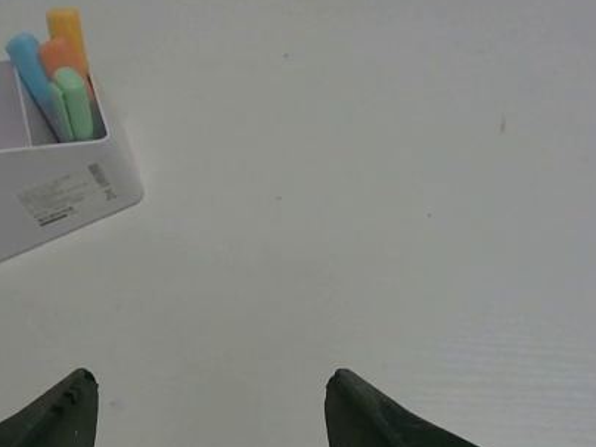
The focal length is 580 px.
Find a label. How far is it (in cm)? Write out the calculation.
Pixel: (81, 192)
Edges: (28, 212), (108, 181)
Size in pixels = sqrt((108 - 28)^2 + (212 - 181)^2) = 86 px
Physical size: about 6.2 cm
Distance = focal length * physical size / size in pixels = 580 * 6.2 / 86 = 41.8 cm
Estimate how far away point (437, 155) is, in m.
0.401
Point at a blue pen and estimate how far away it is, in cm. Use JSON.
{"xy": [22, 49], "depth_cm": 39.5}
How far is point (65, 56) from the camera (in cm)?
39.2
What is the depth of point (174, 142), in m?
0.465
